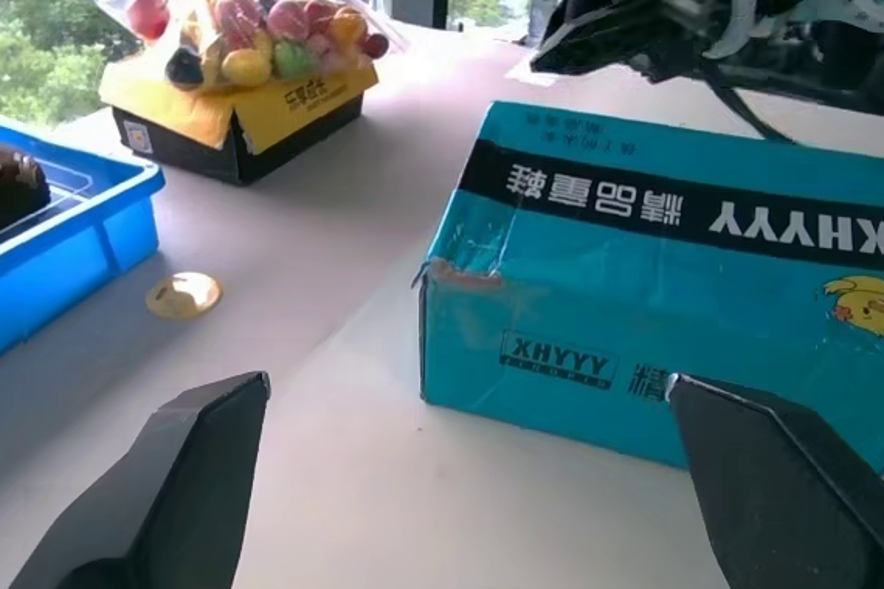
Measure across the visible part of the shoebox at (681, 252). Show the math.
True size: about 16.2 cm
Edges: (650, 459), (700, 131)
Size in pixels = sqrt((700 - 650)^2 + (459 - 131)^2) = 332 px
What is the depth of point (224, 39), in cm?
40.6
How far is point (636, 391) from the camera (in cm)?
26.8
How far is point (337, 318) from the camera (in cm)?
35.6
